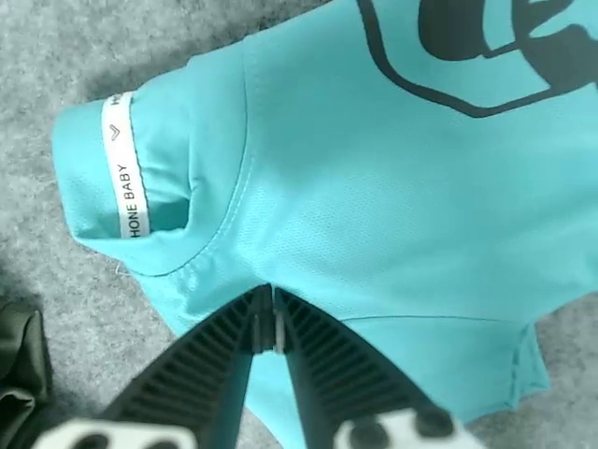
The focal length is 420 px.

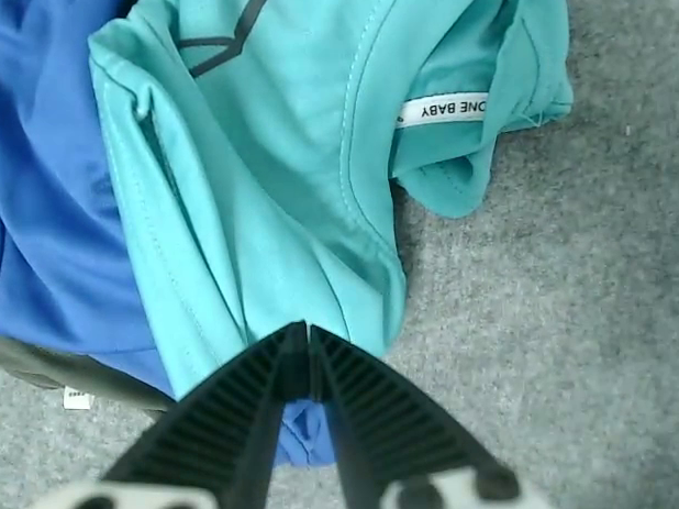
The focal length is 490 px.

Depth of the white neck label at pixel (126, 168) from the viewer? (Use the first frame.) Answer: The white neck label at pixel (126, 168) appears at a camera distance of 0.144 m.
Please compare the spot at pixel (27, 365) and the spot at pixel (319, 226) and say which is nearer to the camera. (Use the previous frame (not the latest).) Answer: Checking the spot at pixel (27, 365) against the spot at pixel (319, 226), the one with less depth is the spot at pixel (319, 226).
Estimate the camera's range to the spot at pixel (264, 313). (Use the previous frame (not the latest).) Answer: The depth of the spot at pixel (264, 313) is 0.122 m.
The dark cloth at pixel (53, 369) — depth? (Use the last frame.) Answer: In camera coordinates, the dark cloth at pixel (53, 369) has a depth of 0.206 m.
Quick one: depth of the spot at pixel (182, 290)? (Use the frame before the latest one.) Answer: The depth at the spot at pixel (182, 290) is 0.162 m.
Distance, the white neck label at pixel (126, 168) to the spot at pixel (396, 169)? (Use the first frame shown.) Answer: Going straight from the white neck label at pixel (126, 168) to the spot at pixel (396, 169) covers 0.098 m.
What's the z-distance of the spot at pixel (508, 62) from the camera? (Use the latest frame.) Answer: The spot at pixel (508, 62) lies at roughly 0.164 m from the camera.
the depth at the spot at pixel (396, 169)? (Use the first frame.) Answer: The camera is separated from the spot at pixel (396, 169) by 0.162 m.
